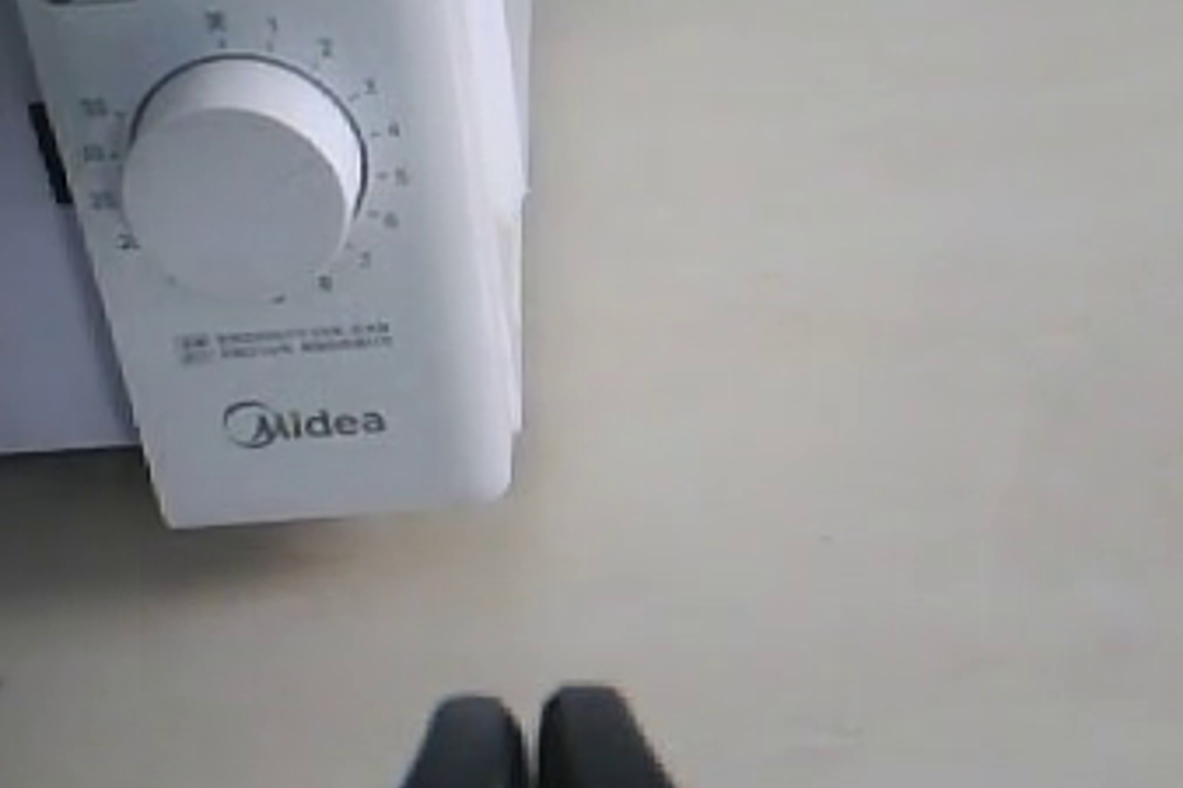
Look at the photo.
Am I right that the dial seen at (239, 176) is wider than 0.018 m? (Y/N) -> Y
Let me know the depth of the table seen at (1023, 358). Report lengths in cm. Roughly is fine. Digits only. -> 44
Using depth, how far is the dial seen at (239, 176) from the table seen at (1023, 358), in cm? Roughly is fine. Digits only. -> 22
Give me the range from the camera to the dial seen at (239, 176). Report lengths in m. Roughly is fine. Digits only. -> 0.32
